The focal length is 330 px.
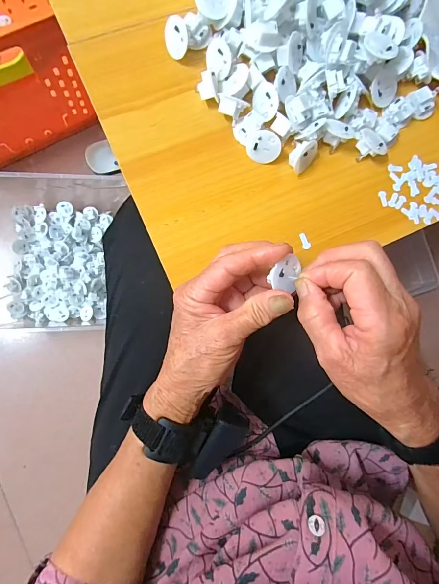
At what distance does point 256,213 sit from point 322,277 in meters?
0.12

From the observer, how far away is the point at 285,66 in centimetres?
31.7

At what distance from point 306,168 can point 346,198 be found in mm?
52

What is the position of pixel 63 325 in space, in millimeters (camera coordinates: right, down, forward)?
(-334, 71, 716)

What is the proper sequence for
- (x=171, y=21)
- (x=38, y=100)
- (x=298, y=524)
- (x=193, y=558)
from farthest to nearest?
(x=38, y=100), (x=171, y=21), (x=193, y=558), (x=298, y=524)

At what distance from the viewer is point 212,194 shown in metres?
0.33

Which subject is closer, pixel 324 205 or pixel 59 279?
pixel 324 205

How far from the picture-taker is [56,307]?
70.7cm

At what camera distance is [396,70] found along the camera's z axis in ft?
1.12

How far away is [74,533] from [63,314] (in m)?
0.50

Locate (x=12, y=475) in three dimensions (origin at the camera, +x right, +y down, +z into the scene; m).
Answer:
(-0.457, 0.407, 0.737)

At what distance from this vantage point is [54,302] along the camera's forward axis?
0.71m

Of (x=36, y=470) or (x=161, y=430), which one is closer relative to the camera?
(x=161, y=430)

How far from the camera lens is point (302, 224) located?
33.6 centimetres

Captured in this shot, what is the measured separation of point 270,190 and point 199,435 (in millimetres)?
241

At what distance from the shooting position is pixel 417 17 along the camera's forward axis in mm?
351

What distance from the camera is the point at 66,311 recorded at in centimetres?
70.9

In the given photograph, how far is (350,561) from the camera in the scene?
23.0 cm

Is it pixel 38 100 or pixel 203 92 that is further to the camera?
pixel 38 100

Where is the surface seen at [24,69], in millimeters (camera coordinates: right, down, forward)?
(-343, -392, 586)

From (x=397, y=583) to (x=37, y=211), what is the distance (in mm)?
820

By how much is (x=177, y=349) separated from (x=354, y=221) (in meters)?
0.23

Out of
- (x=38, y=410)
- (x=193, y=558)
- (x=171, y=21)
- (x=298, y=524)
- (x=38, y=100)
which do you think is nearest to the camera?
(x=298, y=524)
